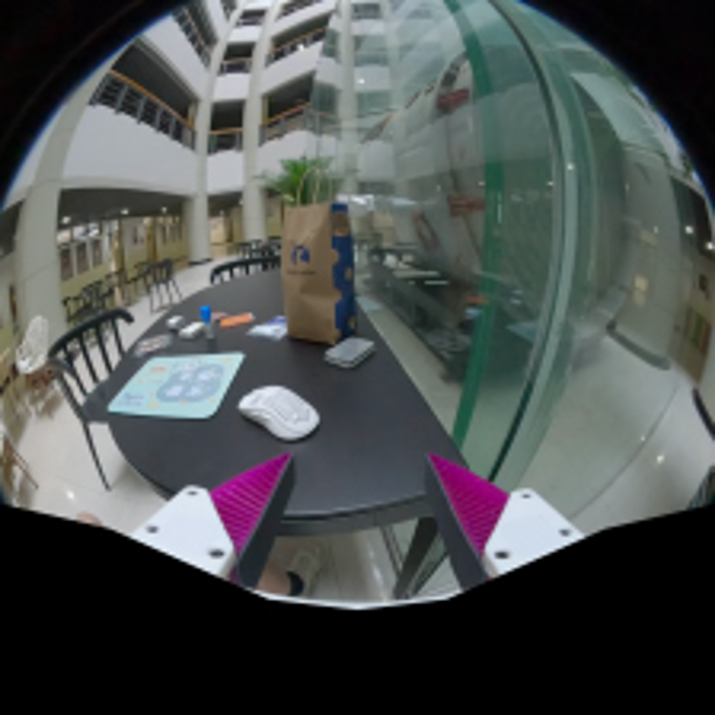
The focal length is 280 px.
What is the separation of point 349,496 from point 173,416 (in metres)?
0.300

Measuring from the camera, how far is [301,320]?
22.99 inches

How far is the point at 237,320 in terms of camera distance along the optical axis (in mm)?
731

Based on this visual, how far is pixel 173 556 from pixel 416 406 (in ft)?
1.205

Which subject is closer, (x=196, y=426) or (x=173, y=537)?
(x=173, y=537)

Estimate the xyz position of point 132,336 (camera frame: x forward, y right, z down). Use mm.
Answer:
(2761, -2974, -260)

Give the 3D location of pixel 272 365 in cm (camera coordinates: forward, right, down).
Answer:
(50.8, -16.0, 1.7)

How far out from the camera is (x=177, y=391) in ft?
1.385

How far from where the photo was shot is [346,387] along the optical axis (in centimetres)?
44.0

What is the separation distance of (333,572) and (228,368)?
2.773 ft

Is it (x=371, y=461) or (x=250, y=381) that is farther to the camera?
(x=250, y=381)

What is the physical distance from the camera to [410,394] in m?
0.419

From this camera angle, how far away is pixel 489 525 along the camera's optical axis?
0.082 meters

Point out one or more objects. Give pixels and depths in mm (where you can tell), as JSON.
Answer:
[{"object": "green potted plant", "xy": [298, 180]}, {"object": "pale green rectangular mouse mat", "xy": [180, 387], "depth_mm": 433}, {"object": "small white oval computer mouse", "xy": [279, 413], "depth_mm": 349}, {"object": "dark round table", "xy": [384, 448], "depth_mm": 321}]

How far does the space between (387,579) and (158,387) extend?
37.78 inches

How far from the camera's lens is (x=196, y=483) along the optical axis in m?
0.257

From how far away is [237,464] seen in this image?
29.2cm

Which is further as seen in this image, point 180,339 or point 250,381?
point 180,339
